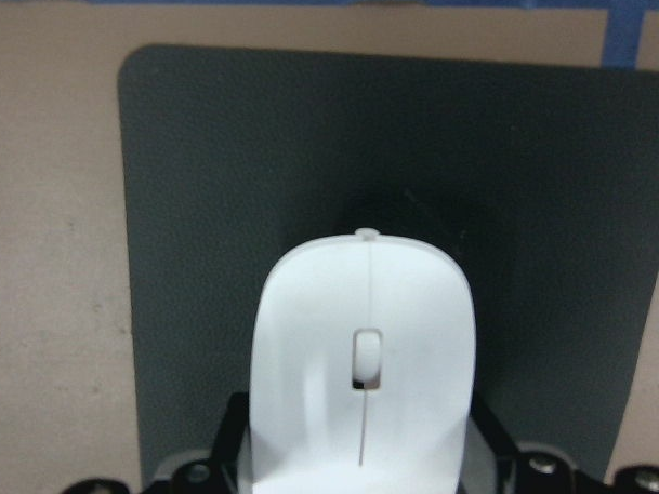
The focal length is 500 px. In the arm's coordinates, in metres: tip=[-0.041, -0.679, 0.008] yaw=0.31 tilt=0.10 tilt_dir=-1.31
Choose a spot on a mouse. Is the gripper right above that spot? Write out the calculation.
Mouse: pixel (361, 361)
Where the gripper would land: (351, 415)
Error right in the image: about 0.001 m
Error up in the image: about 0.030 m
Image right, in the arm's axes = (cos(yaw), sin(yaw)) = (cos(0.31), sin(0.31)) = (0.952, 0.305)
Image up, in the arm's axes = (-sin(yaw), cos(yaw)) = (-0.305, 0.952)
Move = error right * image right + error up * image up = 0.001 * (0.952, 0.305) + 0.030 * (-0.305, 0.952) = (-0.008, 0.029) m
New position = tip + move = (-0.041, -0.679) + (-0.008, 0.029) = (-0.049, -0.650) m
Length of the move = sqrt((-0.008)^2 + 0.029^2) = 0.030 m
Lined up (within 0.02 m)? 0.030 >= 0.02, so no
